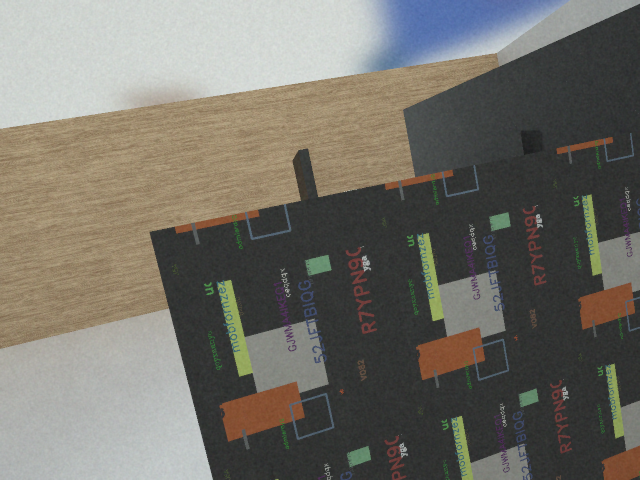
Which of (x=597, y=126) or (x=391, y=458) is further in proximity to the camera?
(x=597, y=126)

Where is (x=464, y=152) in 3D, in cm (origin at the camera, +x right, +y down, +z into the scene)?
(40.3, -24.4, 95.0)

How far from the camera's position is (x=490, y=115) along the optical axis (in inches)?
34.53

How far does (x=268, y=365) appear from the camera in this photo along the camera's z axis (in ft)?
0.892

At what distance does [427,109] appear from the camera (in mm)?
1007

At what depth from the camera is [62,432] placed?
68.44 inches

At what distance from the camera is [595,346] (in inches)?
12.98

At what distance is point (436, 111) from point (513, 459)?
2.940ft

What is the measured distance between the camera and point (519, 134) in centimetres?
81.2

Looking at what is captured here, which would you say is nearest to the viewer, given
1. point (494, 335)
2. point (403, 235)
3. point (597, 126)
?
point (403, 235)

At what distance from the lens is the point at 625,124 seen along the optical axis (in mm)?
686

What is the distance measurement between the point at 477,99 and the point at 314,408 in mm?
897

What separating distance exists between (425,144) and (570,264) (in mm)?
787

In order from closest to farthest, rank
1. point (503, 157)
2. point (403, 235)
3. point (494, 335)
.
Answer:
1. point (403, 235)
2. point (494, 335)
3. point (503, 157)

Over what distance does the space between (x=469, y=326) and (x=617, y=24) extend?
2.489ft

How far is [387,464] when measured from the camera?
0.969ft

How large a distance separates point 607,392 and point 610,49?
0.697 m

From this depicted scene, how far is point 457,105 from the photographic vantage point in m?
0.936

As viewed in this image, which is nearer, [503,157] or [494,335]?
[494,335]

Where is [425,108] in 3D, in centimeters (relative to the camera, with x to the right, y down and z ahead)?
(31.3, -39.0, 101.1)

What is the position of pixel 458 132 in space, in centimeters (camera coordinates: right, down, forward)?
(38.6, -30.0, 95.1)

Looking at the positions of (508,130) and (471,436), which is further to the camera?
(508,130)

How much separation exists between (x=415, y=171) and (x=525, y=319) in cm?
83.1
